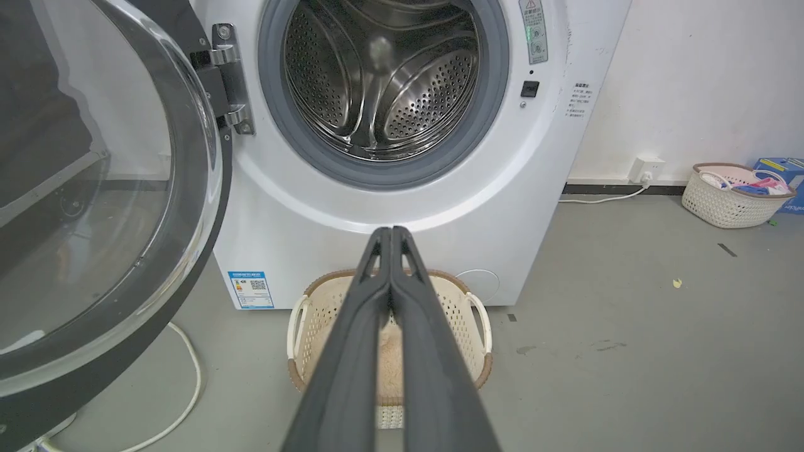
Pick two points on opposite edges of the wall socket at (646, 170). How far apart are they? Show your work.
True span: about 10.9 cm
Opposite edges: (630, 170), (662, 170)
Span in pixels = 662 - 630 = 32 px
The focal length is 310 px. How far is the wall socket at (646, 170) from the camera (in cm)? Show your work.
Distance = focal length * true span / span in pixels = 310 * 10.9 / 32 = 105.6 cm
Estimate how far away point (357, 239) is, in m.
0.539
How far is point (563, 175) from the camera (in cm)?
49.0
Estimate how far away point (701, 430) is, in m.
0.494
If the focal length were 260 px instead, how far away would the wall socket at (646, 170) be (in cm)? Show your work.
Distance = focal length * true span / span in pixels = 260 * 10.9 / 32 = 88.6 cm
